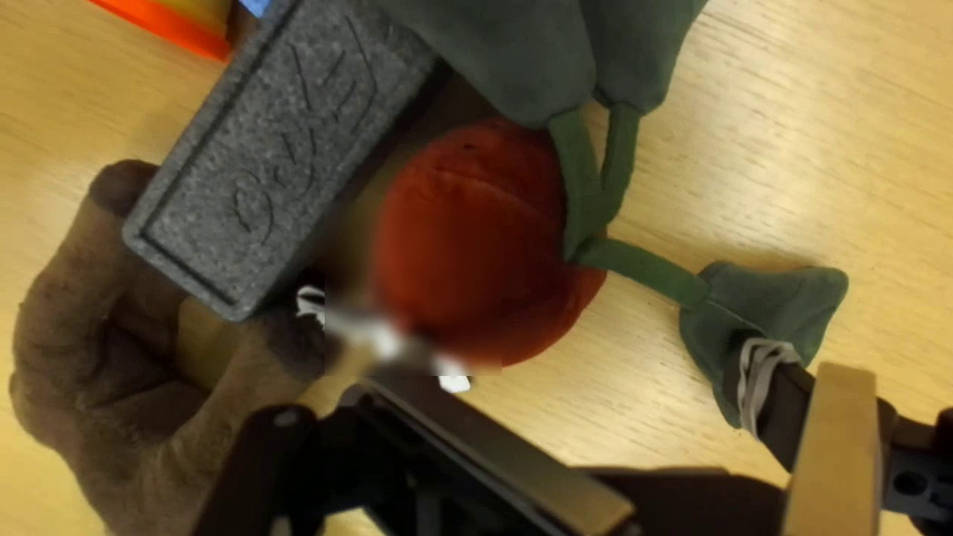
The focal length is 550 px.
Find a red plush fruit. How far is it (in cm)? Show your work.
Position in the image: (477, 245)
Opposite edges: (374, 293), (566, 213)
Apparent span = √((566 - 374)² + (293 - 213)²) = 208 px
True span ≈ 5.8 cm
Depth = focal length × true span / apparent span = 550 × 5.8 / 208 = 15.3 cm
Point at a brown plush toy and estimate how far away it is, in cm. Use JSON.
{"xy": [82, 371], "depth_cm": 19.8}
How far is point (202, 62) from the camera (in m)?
0.225
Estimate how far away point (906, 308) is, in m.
0.206
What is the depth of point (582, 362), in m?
0.229
